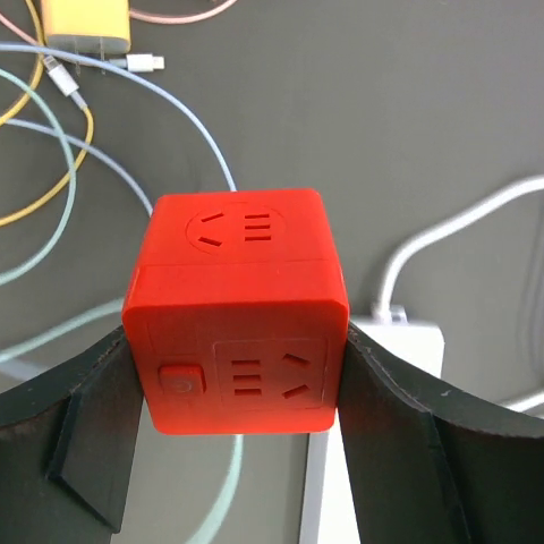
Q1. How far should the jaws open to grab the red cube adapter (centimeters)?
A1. 5.7 centimetres

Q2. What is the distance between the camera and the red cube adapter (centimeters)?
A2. 11.0 centimetres

